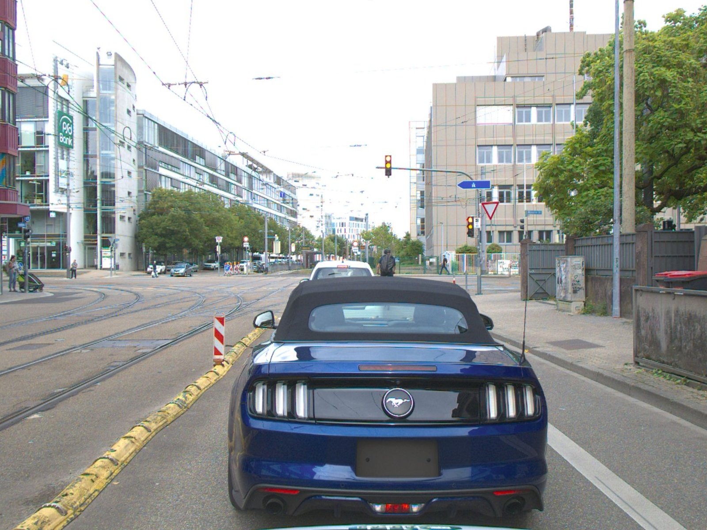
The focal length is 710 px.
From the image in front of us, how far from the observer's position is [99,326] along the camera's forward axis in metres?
16.7

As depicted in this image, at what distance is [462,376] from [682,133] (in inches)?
933

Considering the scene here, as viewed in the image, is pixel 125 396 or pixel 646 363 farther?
pixel 646 363

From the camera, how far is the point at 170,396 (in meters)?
8.02

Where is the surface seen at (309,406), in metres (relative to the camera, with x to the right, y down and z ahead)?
(-0.22, 0.68, 3.60)

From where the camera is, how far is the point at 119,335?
49.0ft

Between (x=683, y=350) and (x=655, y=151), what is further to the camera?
(x=655, y=151)

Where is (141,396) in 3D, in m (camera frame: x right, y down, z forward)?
(-2.40, 1.42, 8.15)

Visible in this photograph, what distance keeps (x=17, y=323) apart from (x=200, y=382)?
11.7 metres

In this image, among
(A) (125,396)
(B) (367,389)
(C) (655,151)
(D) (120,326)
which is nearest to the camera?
(B) (367,389)

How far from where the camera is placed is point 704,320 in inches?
312

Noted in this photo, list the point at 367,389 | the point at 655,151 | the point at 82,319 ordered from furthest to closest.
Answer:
1. the point at 655,151
2. the point at 82,319
3. the point at 367,389

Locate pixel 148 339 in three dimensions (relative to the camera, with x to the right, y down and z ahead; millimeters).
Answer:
(-3968, 1381, 13919)

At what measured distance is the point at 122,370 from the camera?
32.7 ft

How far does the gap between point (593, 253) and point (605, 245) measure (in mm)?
734

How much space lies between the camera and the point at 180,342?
43.4ft

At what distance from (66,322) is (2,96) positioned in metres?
18.0

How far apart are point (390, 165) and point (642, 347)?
20.7m

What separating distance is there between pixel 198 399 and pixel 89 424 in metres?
1.32

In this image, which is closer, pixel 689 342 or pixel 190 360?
pixel 689 342

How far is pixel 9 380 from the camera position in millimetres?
9231

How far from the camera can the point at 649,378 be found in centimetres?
857

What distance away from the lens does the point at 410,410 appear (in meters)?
3.54
